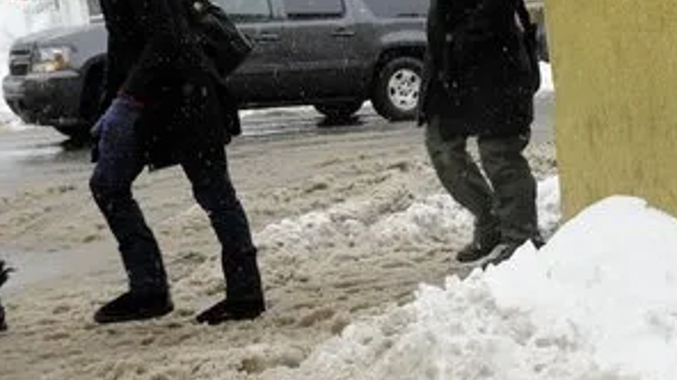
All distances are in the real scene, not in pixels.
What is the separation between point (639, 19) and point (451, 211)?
312 centimetres

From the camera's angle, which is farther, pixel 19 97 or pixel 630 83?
pixel 19 97

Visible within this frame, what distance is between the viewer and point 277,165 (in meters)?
9.64

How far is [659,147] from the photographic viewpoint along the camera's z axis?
3526 mm

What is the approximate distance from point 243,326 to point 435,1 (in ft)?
5.23

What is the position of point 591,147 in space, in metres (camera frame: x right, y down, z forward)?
(0.92, -0.15, 3.97)

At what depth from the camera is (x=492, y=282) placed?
3509mm

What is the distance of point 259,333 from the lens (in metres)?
4.38

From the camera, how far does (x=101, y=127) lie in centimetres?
442

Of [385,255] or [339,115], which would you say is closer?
[385,255]

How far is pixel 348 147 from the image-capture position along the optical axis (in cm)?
1050

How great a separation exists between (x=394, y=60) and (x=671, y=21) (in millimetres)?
9257

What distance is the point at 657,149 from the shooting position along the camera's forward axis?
3.54m

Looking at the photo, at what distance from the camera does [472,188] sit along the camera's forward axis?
5118 millimetres

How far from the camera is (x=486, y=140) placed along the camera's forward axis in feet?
15.7

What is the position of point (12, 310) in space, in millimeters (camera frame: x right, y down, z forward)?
(-1465, 540, 5332)

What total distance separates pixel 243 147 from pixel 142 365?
7.29 m

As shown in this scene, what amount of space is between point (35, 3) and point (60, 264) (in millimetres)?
32144

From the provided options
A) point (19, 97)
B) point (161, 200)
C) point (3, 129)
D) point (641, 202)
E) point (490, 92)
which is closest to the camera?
point (641, 202)

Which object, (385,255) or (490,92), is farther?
(385,255)

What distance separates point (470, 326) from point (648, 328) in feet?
2.02

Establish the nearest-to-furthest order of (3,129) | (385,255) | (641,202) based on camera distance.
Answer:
(641,202), (385,255), (3,129)

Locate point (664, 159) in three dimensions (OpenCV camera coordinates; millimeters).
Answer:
(1052, -97, 3511)
